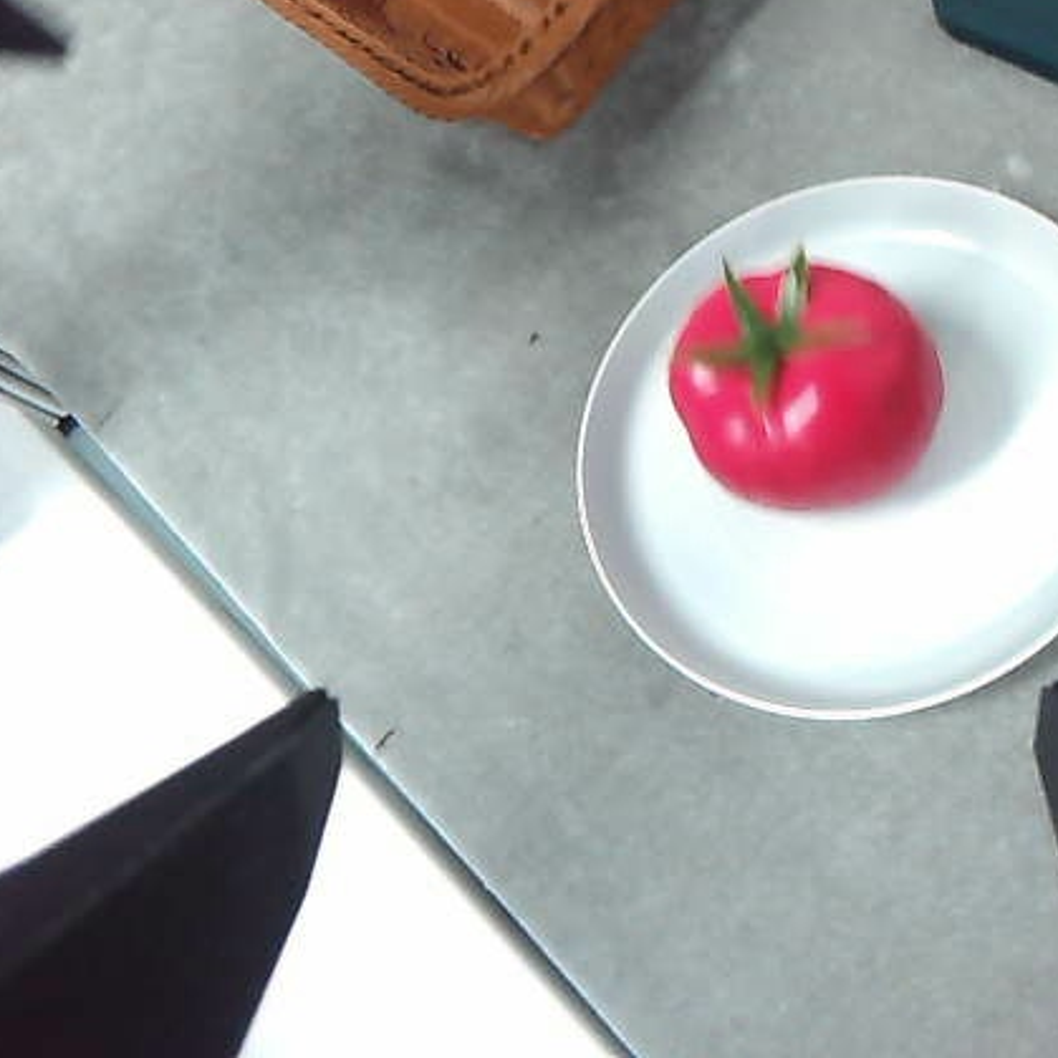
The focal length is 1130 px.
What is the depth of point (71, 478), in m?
0.508
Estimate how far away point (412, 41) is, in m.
0.526
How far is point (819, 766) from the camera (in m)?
0.343
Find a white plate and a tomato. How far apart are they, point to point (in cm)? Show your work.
White plate: at (874, 609), depth ≈ 35.1 cm
Tomato: at (806, 377), depth ≈ 32.5 cm
Difference across the image ≈ 7.4 cm
Depth difference = 35.1 − 32.5 = 2.6 cm
Straight-line distance = √(difference across the image² + depth difference²) = √(7.4² + 2.6²) = 7.8 cm
